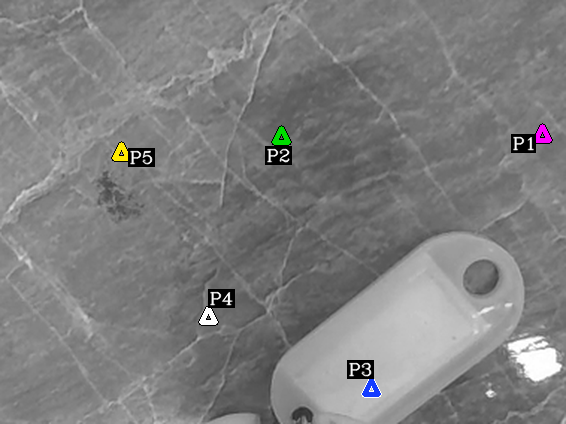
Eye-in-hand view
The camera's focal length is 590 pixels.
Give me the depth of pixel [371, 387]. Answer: around 0.100 m
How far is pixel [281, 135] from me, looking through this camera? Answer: around 0.097 m
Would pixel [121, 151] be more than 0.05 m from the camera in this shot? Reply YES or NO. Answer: YES
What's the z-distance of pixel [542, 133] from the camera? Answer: around 0.094 m
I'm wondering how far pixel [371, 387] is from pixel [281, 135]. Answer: around 0.046 m
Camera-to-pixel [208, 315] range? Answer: around 0.102 m
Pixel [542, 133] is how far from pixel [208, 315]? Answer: around 0.064 m
